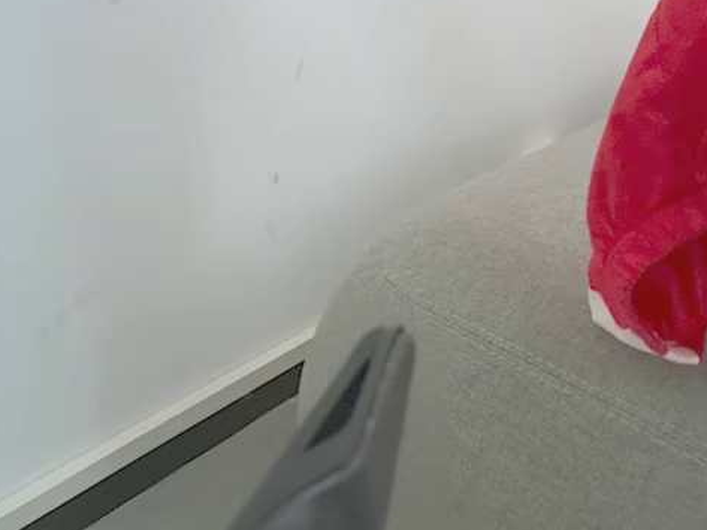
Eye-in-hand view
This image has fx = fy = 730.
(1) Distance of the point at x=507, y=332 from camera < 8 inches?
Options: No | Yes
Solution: No
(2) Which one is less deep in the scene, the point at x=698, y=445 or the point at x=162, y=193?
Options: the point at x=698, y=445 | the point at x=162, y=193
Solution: the point at x=698, y=445
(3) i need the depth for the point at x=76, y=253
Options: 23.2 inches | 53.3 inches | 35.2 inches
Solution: 23.2 inches
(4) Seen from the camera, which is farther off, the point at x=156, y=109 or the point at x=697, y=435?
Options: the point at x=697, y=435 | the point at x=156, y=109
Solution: the point at x=156, y=109
